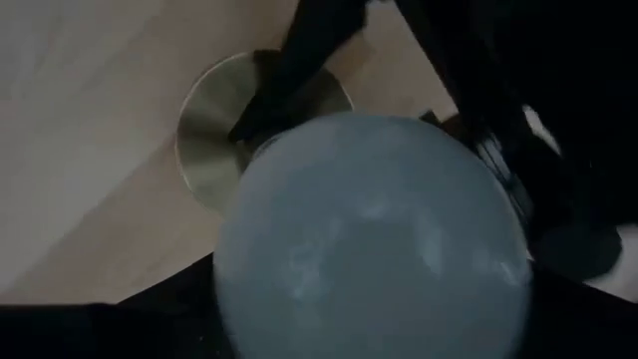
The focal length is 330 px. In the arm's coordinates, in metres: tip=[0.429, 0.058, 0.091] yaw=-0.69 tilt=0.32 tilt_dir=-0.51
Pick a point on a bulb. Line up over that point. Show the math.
Bulb: pixel (369, 239)
Spot straight below the gripper: (351, 236)
Error right in the image ~ -0.014 m (measured parallel to the ground, though from here the point appears right of the landing spot)
Error up in the image ~ 0.021 m
Image right, in the arm's axes = (cos(yaw), sin(yaw)) = (cos(-0.69), sin(-0.69)) = (0.771, -0.637)
Image up, in the arm's axes = (-sin(yaw), cos(yaw)) = (0.637, 0.771)
Move = error right * image right + error up * image up = -0.014 * (0.771, -0.637) + 0.021 * (0.637, 0.771) = (0.003, 0.025) m
New position = tip + move = (0.429, 0.058) + (0.003, 0.025) = (0.432, 0.083) m
Distance to move = sqrt(0.003**2 + 0.025**2) = 0.025 m
Lined up to begin with (within 0.02 m)? 0.025 >= 0.02, so no
